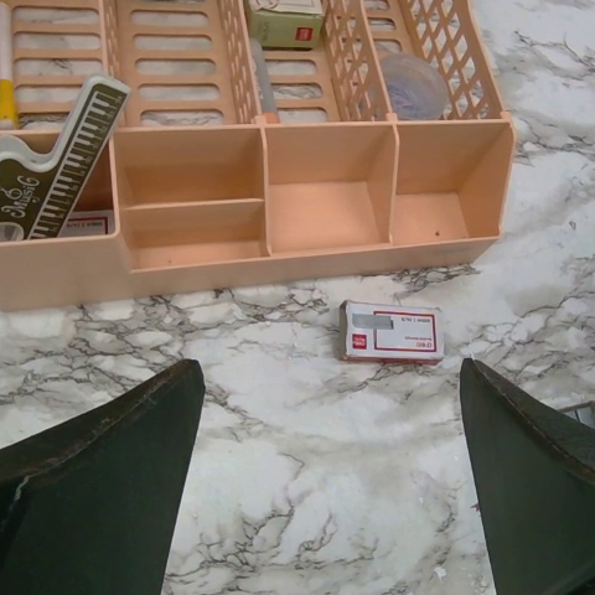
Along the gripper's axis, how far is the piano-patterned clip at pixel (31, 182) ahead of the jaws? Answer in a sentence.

Only counting the approach direction, the piano-patterned clip at pixel (31, 182) is forward of the fingertip plane by 5.5 inches.

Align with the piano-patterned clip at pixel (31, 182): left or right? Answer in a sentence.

To center on the piano-patterned clip at pixel (31, 182), the arm must translate left.

